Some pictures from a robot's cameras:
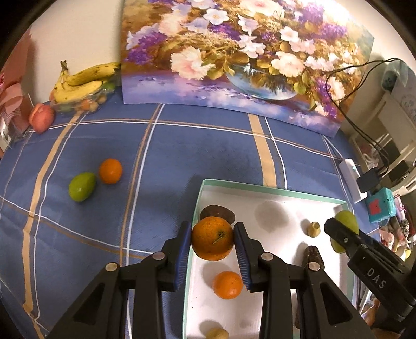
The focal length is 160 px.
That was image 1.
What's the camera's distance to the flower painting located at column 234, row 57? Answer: 23.9 centimeters
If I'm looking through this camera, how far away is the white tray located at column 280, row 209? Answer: 23.6 centimeters
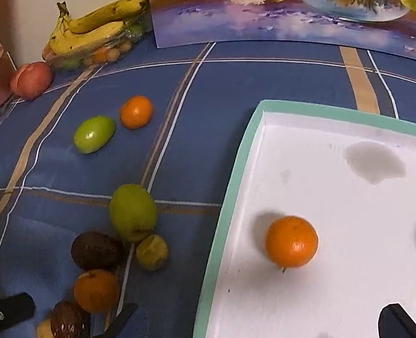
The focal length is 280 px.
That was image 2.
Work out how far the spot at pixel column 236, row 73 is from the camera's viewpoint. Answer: 33.4 centimeters
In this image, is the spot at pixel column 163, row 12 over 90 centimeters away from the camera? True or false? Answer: False
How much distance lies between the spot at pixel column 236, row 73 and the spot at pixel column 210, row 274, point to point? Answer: 25.5 centimeters
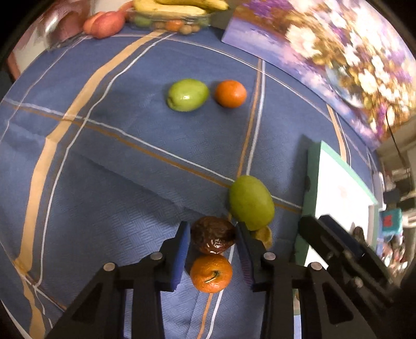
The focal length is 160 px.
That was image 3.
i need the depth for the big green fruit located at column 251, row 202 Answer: 12.8 centimeters
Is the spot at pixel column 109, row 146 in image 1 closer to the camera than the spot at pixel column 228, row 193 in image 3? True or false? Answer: False
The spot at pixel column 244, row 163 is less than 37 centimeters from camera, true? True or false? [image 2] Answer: True
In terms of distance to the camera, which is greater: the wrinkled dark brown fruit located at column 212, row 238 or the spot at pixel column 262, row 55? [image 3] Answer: The spot at pixel column 262, row 55
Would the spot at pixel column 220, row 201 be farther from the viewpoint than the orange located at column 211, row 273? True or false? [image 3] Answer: True
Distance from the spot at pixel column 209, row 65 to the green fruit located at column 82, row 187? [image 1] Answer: 30.9 centimeters
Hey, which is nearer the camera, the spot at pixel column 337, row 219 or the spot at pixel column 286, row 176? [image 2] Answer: The spot at pixel column 337, row 219
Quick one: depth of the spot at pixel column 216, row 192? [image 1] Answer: 22.7 centimeters
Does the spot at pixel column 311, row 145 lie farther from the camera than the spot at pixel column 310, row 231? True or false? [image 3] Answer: True
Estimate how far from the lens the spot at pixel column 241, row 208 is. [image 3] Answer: 13.1 centimeters
